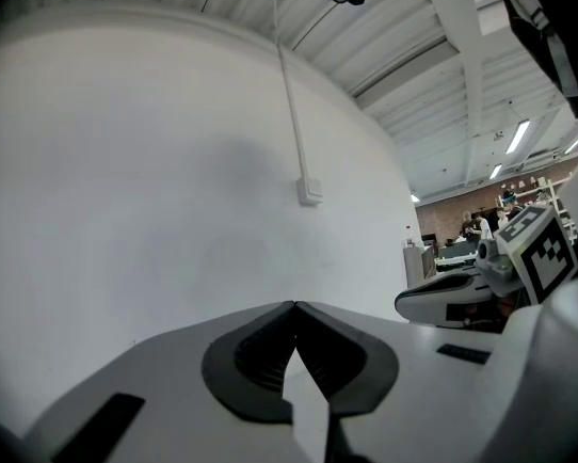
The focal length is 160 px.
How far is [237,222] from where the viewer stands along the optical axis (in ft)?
1.313

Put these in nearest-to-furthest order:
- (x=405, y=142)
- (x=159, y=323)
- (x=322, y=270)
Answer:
1. (x=159, y=323)
2. (x=322, y=270)
3. (x=405, y=142)

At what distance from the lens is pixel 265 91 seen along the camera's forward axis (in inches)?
21.65

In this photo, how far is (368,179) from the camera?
95.1 cm

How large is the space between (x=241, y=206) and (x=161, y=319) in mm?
322

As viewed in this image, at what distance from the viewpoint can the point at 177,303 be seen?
0.291 metres

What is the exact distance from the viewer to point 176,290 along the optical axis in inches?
11.61

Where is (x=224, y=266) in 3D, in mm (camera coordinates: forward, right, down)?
(364, -151, 82)

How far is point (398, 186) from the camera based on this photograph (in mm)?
1449

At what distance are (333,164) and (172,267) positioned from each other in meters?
0.741

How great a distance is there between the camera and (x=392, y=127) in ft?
5.970

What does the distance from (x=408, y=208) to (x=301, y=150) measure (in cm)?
159.9

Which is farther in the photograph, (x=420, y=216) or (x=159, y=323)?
(x=420, y=216)

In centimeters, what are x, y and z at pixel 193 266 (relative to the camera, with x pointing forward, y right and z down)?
(32.5, -20.9, 7.7)

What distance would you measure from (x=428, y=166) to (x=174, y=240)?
451.7cm

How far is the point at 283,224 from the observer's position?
0.482 m

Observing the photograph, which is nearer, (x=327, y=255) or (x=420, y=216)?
(x=327, y=255)

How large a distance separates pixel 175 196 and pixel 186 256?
0.450 ft

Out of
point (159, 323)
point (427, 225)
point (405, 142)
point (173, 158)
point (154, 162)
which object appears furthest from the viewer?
point (427, 225)

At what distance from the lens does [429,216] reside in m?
4.841

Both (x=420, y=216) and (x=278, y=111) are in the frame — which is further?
(x=420, y=216)

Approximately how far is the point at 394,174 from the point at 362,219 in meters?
1.124

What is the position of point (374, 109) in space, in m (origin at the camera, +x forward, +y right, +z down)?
(1.406, 0.971, -1.386)
